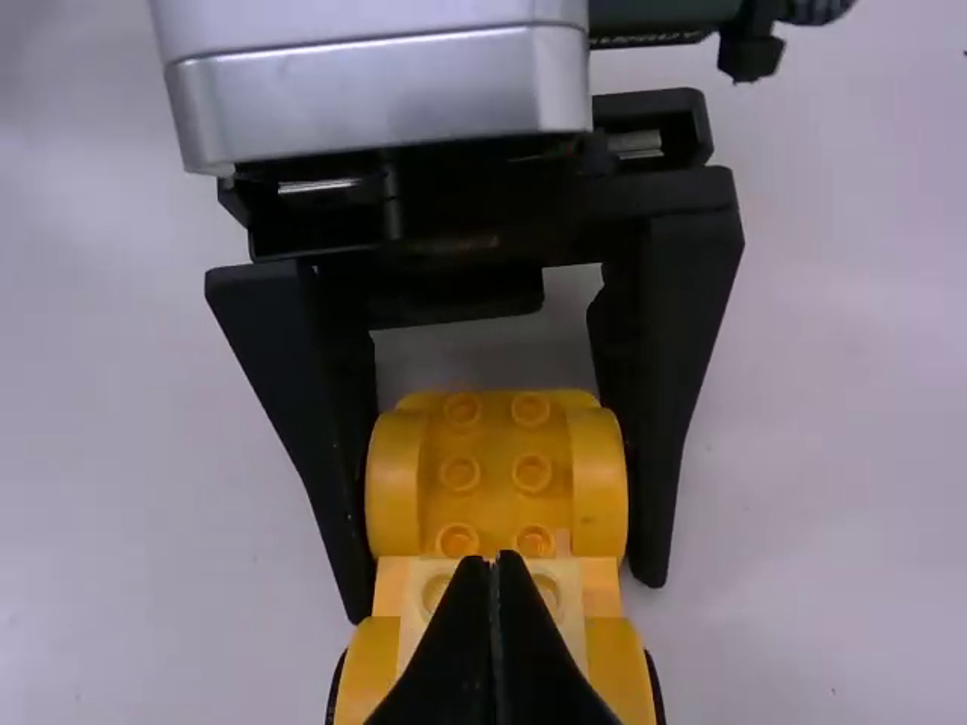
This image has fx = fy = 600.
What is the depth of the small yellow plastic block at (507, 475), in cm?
12.4
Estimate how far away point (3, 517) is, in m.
0.155
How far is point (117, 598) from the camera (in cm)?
14.2
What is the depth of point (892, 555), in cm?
14.0
